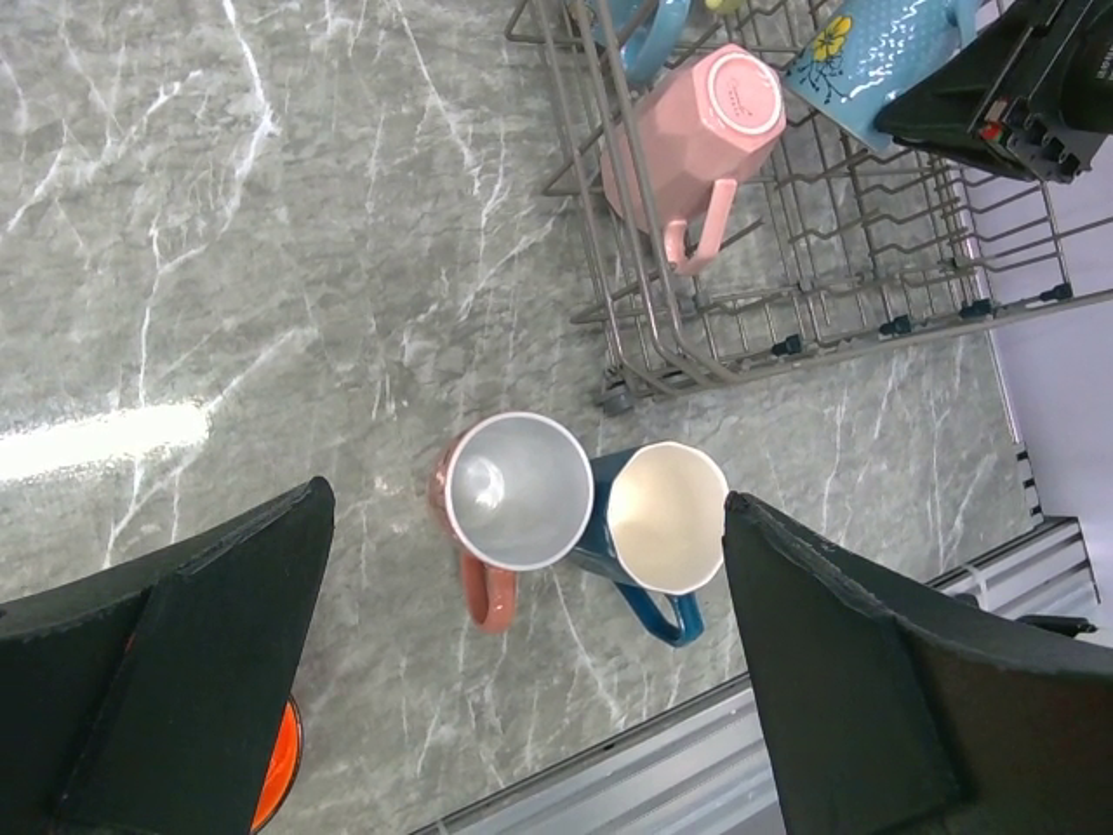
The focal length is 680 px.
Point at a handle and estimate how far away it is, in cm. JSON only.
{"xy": [489, 587], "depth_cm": 36.5}
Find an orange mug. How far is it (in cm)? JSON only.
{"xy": [512, 487], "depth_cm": 43.7}
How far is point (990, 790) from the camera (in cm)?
6.2
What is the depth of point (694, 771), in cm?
48.9
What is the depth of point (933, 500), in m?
0.62
